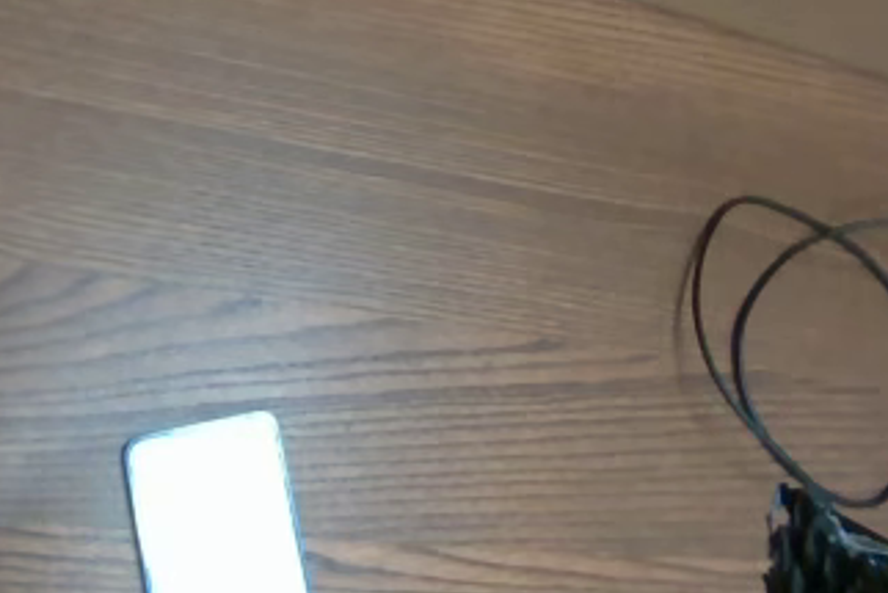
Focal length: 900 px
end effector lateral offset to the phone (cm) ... left 6.3
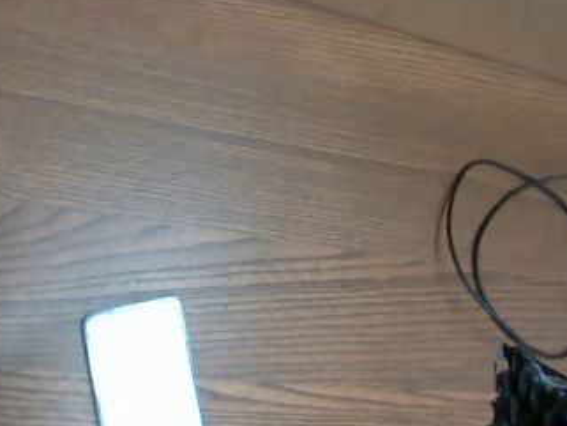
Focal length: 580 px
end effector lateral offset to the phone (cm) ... left 6.6
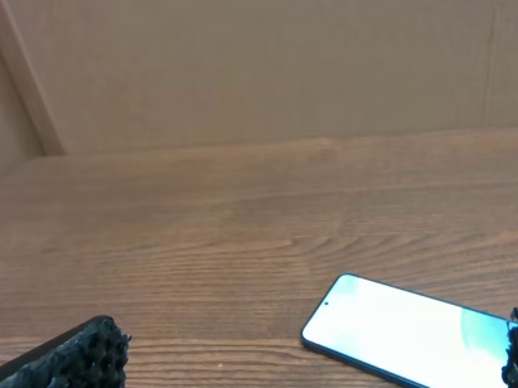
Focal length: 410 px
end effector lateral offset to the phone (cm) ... right 6.8
